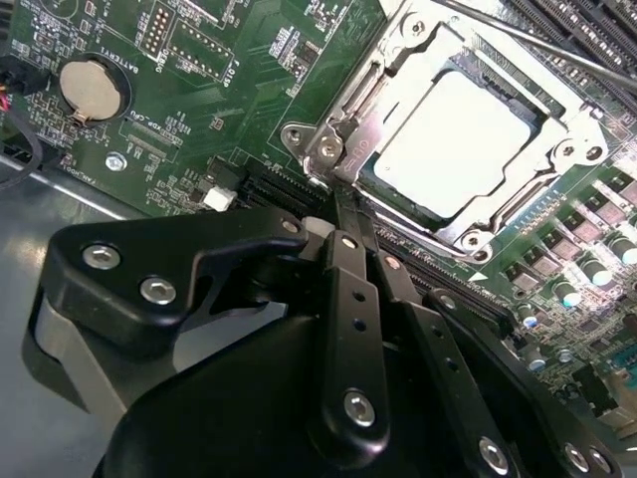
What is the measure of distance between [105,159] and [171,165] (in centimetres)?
2.6

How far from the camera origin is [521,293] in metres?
0.18

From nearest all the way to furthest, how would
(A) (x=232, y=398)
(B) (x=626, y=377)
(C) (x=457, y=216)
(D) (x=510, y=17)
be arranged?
(A) (x=232, y=398) → (D) (x=510, y=17) → (C) (x=457, y=216) → (B) (x=626, y=377)

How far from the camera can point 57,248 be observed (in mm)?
68

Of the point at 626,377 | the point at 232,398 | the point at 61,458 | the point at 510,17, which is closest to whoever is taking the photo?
the point at 232,398

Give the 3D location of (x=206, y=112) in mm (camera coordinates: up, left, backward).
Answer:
(44, 39, -139)

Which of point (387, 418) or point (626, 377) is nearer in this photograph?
point (387, 418)

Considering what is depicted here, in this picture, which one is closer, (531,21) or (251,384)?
(251,384)

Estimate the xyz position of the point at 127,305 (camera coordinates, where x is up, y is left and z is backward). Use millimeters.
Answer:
(-11, 31, -65)

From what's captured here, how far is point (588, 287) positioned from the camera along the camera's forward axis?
6.95 inches

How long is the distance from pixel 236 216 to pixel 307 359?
0.04 m

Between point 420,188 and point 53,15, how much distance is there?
13.4 cm

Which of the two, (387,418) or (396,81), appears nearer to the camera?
(387,418)

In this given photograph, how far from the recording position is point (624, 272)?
171mm

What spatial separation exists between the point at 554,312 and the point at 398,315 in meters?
0.13

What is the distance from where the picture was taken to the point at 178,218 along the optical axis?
0.09m

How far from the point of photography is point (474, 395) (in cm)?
7.7

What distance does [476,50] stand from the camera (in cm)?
12.1

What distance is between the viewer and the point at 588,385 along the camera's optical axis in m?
0.20

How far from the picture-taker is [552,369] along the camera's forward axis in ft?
0.68

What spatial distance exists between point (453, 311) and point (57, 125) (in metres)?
0.15

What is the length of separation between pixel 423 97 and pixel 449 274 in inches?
3.23

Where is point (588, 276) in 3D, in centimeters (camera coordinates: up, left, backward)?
(-1.7, -11.5, -16.5)
